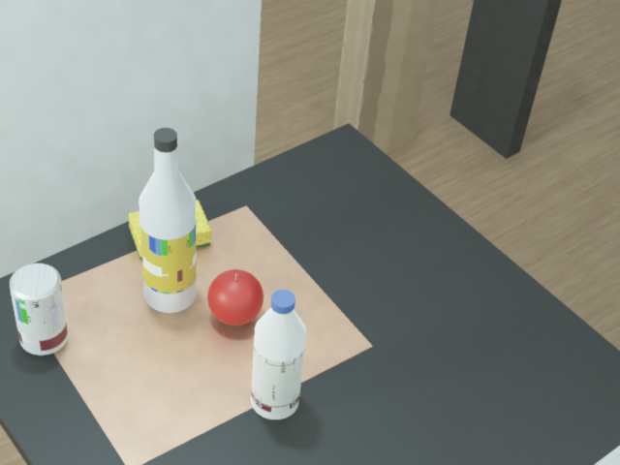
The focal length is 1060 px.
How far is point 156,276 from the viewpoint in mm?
1481

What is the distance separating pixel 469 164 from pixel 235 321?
4.812 feet

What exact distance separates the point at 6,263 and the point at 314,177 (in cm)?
62.1

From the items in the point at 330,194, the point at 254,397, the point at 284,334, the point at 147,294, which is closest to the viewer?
the point at 284,334

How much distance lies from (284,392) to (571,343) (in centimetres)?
45.1

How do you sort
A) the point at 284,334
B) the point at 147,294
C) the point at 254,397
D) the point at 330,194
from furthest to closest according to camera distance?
the point at 330,194, the point at 147,294, the point at 254,397, the point at 284,334

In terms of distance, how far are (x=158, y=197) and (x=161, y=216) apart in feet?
0.088

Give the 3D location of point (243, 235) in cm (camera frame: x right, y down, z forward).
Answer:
(-10.4, 0.5, 165.3)

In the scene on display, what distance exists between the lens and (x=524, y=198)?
274.0cm

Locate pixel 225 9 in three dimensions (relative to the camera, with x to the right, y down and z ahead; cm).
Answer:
(-15.4, -40.5, 192.1)

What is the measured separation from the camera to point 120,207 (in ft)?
6.779

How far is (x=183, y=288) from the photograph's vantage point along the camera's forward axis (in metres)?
1.504

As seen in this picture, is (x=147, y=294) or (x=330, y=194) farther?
(x=330, y=194)

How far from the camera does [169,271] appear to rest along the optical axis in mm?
1470

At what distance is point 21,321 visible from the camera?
1412mm

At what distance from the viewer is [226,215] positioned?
1683 millimetres

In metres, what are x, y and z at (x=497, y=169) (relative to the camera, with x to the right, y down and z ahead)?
(0.499, -0.169, 2.815)

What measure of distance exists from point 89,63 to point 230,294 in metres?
0.559

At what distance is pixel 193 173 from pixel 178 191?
2.477 ft

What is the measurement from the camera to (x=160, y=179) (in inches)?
54.35

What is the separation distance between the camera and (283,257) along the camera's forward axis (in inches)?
64.03

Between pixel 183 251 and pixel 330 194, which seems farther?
pixel 330 194
